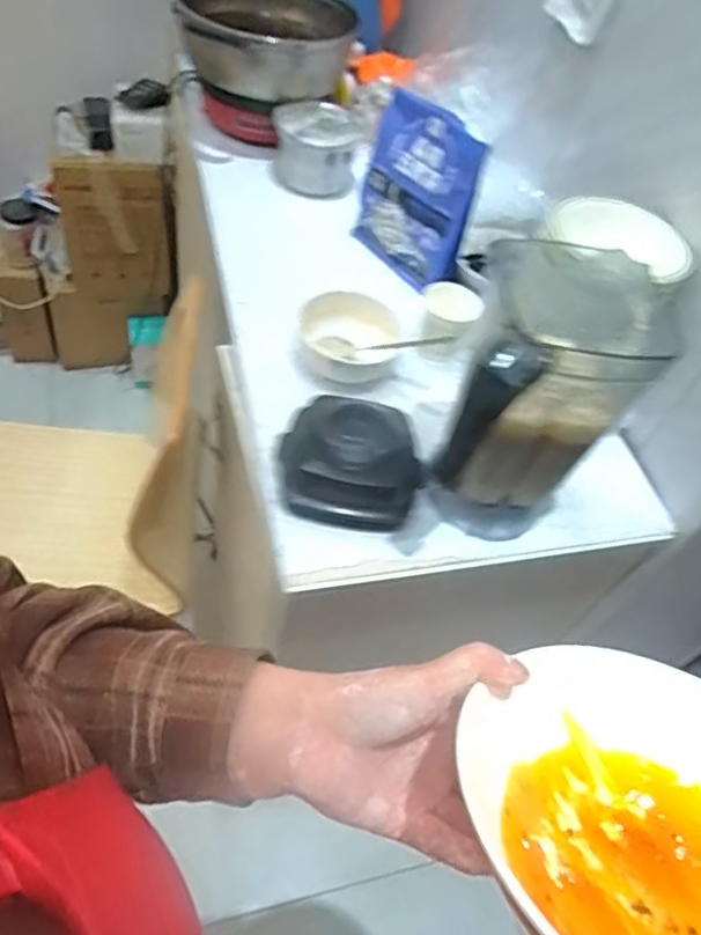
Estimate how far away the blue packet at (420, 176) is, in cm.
93.5
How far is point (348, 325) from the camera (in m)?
0.80
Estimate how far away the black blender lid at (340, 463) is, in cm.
70.2
